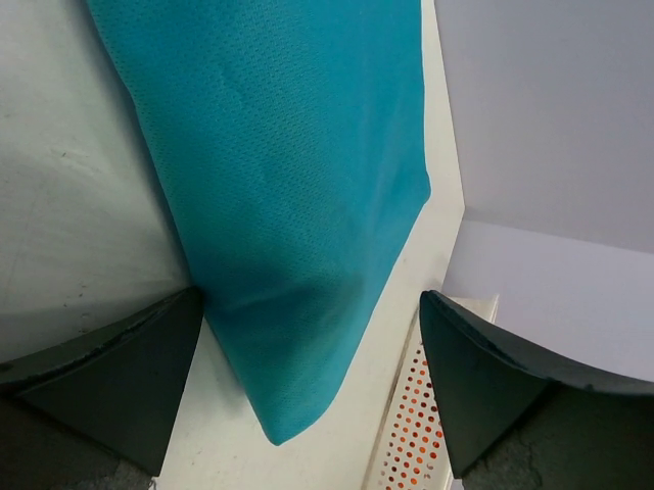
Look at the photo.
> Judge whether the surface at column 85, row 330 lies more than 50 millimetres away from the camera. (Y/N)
Y.
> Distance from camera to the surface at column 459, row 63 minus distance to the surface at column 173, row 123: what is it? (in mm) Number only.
256
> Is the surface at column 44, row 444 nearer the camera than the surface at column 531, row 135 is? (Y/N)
Y.
